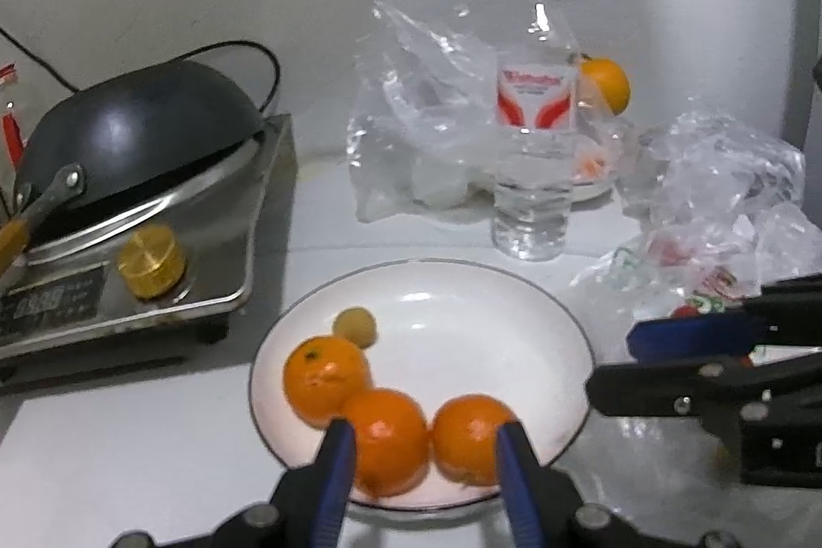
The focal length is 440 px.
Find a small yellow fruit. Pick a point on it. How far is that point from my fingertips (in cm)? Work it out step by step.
Where the fingertips would meet: at (421, 438), depth ≈ 13.1 cm
Small yellow fruit: at (355, 325), depth ≈ 25.0 cm
Forward = object depth - fingertip depth = 25.0 - 13.1 = 11.9 cm
Right of the fingertips ≈ -3.7 cm
Down from the fingertips ≈ -3.4 cm
Straight-line distance = √(forward² + right² + down²) = √(11.9² + (-3.7)² + (-3.4)²) = 12.9 cm
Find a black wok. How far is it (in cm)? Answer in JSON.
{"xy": [138, 125], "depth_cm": 29.0}
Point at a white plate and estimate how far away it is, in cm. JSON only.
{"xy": [497, 319], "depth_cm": 26.9}
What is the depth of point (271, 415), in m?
0.197
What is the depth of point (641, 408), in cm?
12.7
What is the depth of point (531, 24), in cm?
24.6
